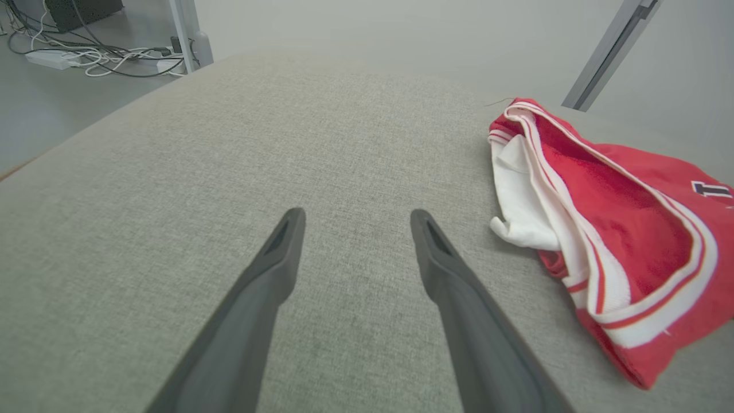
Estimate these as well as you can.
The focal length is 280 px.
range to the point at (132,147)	8 in
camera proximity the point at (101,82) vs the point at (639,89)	the point at (639,89)
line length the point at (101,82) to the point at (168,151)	56 in
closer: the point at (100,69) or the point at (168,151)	the point at (168,151)
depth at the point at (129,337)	5 in
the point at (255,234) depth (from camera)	7 in
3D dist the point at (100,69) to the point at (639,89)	76 in
